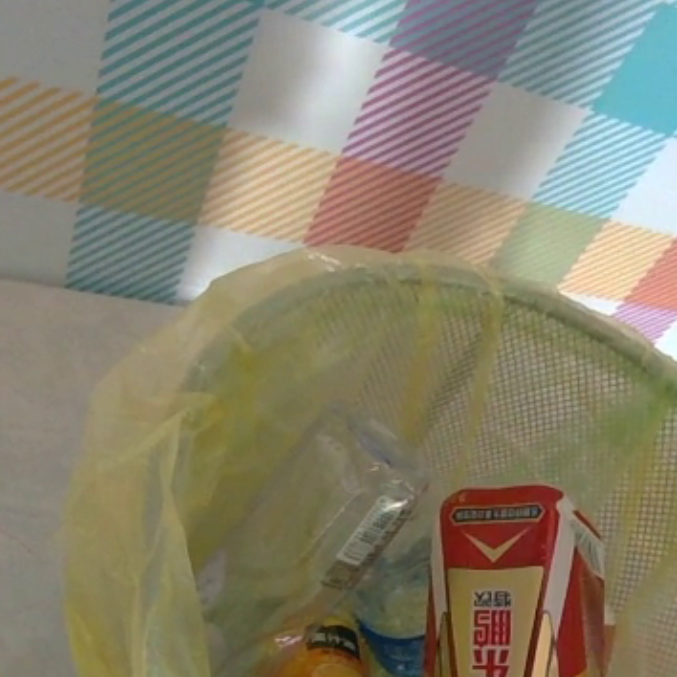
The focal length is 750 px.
To spot the red-and-gold bottle at (513, 664) near the end of an edge-to-edge sweep of the photo, should the sweep begin at the right or left edge?
left
To set a cup down as far from the red-and-gold bottle at (513, 664) as possible, which side of the image should it go on, right or left?
left
